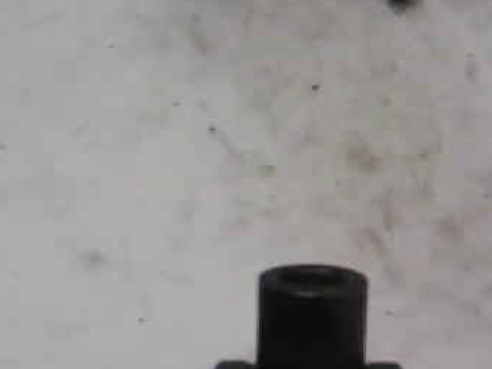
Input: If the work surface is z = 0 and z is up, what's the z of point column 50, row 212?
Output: 0.0 cm.
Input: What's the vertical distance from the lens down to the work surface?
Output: 31.6 cm.
